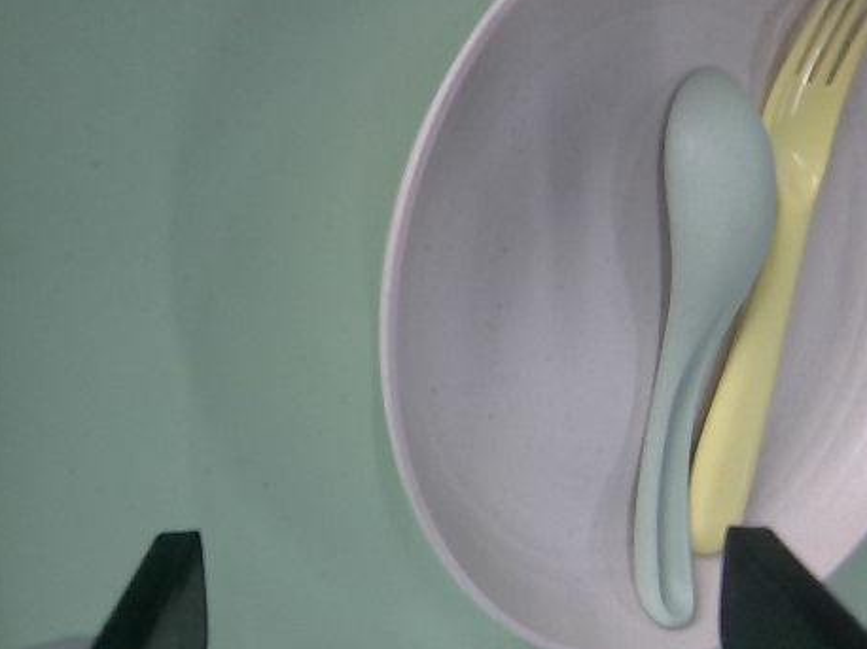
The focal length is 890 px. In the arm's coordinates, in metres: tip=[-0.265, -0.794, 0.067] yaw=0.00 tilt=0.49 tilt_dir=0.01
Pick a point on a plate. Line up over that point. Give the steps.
Plate: pixel (527, 250)
Going straight down, the gripper lands at: (339, 466)
Error right in the image ≈ 0.049 m
Error up in the image ≈ 0.048 m
Image right, in the arm's axes = (cos(yaw), sin(yaw)) = (cos(0.00), sin(0.00)) = (1.000, 0.000)
Image up, in the arm's axes = (-sin(yaw), cos(yaw)) = (0.000, 1.000)
Move = error right × image right + error up × image up = 0.049 × (1.000, 0.000) + 0.048 × (0.000, 1.000) = (0.049, 0.048) m
Goal = tip + move = (-0.265, -0.794) + (0.049, 0.048) = (-0.216, -0.746) m
Length of the move = √(0.049² + 0.048²) = 0.069 m
Already lined up (within 0.02 m)? 0.069 ≥ 0.02, so no
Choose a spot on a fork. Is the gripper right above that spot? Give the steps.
Fork: pixel (801, 114)
Going straight down, the gripper lands at: (339, 466)
Error right in the image ≈ 0.135 m
Error up in the image ≈ 0.081 m
Image right, in the arm's axes = (cos(yaw), sin(yaw)) = (cos(0.00), sin(0.00)) = (1.000, 0.000)
Image up, in the arm's axes = (-sin(yaw), cos(yaw)) = (0.000, 1.000)
Move = error right × image right + error up × image up = 0.135 × (1.000, 0.000) + 0.081 × (0.000, 1.000) = (0.135, 0.081) m
Goal = tip + move = (-0.265, -0.794) + (0.135, 0.081) = (-0.130, -0.713) m
Length of the move = √(0.135² + 0.081²) = 0.157 m
Lined up (within 0.02 m)? 0.157 ≥ 0.02, so no
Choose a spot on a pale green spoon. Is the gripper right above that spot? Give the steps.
Pale green spoon: pixel (720, 193)
Going straight down, the gripper lands at: (339, 466)
Error right in the image ≈ 0.094 m
Error up in the image ≈ 0.061 m
Image right, in the arm's axes = (cos(yaw), sin(yaw)) = (cos(0.00), sin(0.00)) = (1.000, 0.000)
Image up, in the arm's axes = (-sin(yaw), cos(yaw)) = (0.000, 1.000)
Move = error right × image right + error up × image up = 0.094 × (1.000, 0.000) + 0.061 × (0.000, 1.000) = (0.094, 0.061) m
Goal = tip + move = (-0.265, -0.794) + (0.094, 0.061) = (-0.171, -0.733) m
Length of the move = √(0.094² + 0.061²) = 0.112 m
Lined up (within 0.02 m)? 0.112 ≥ 0.02, so no
